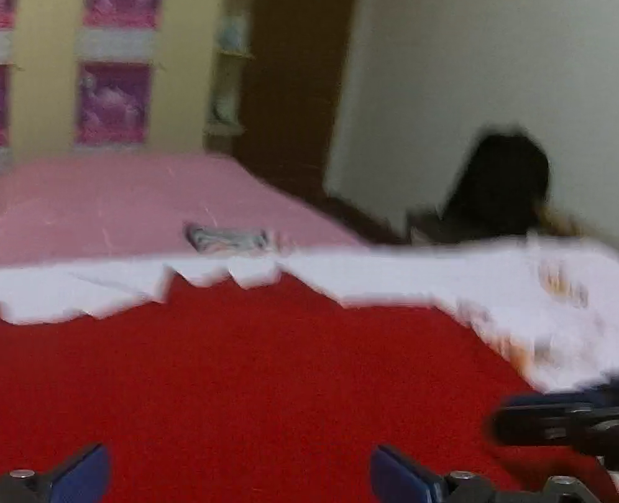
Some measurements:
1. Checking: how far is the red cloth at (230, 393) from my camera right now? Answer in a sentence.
Relative to the camera, the red cloth at (230, 393) sits at a depth of 9.9 inches.
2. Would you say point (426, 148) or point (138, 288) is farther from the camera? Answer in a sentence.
Of point (426, 148) and point (138, 288), the one with the larger depth is point (426, 148).
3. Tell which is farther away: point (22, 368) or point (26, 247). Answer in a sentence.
As for point (22, 368) and point (26, 247), the farther away is point (26, 247).
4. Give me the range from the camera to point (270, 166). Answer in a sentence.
Point (270, 166) has a depth from the camera of 133.5 inches.
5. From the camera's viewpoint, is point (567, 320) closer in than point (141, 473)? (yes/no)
No.
